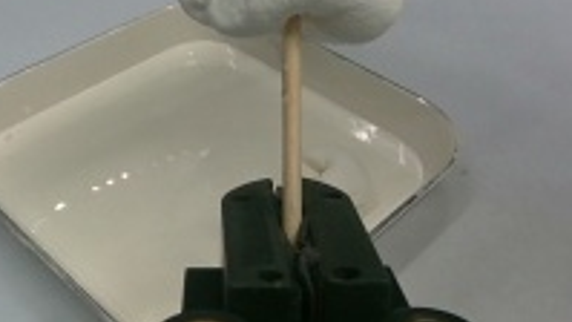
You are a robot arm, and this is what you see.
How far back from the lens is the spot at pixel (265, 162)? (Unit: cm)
about 24.4 centimeters
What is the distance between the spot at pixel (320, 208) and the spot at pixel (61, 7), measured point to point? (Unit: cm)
about 26.9 centimeters
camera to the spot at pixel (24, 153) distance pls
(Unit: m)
about 0.235 meters
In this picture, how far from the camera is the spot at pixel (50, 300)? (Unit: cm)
about 18.9 centimeters
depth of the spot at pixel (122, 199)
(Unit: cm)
about 22.3 centimeters
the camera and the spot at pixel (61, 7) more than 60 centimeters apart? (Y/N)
N
